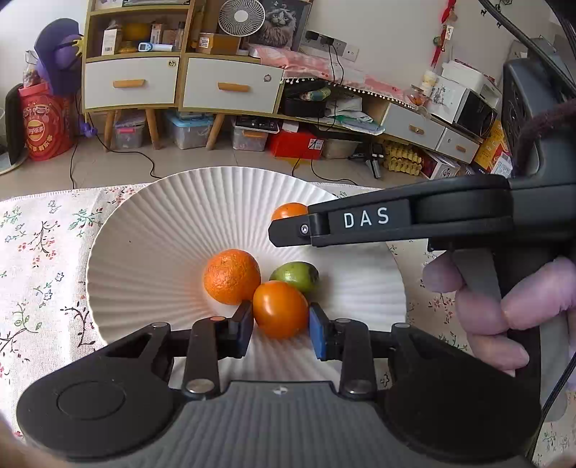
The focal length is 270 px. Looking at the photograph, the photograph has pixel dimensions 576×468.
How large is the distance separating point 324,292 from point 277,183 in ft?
0.353

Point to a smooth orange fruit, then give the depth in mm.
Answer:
(281, 310), 141 mm

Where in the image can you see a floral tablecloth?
(43, 252)

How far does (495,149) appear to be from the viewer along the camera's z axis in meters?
1.338

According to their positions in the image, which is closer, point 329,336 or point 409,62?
point 329,336

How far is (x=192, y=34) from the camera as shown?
68.9cm

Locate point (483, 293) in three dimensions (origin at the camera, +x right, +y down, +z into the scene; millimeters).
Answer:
(91, 21, 94)

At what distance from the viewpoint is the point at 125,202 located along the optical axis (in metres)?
0.170

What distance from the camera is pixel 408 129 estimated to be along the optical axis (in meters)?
1.168

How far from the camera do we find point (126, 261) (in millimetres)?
149

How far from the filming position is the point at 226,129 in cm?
104.0

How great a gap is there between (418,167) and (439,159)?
170 millimetres

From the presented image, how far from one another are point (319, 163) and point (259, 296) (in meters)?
1.106

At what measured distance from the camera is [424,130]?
119.3 centimetres

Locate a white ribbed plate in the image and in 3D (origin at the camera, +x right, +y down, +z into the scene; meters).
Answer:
(162, 252), at (-0.081, 0.004, 0.173)

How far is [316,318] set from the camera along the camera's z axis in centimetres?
12.2

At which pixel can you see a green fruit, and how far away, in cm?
(295, 275), 16.9 cm

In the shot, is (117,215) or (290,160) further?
(290,160)

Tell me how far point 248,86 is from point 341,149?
0.549m

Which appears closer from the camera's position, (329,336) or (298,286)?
(329,336)

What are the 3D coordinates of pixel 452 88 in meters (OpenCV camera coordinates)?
(0.993, -0.913, 1.104)
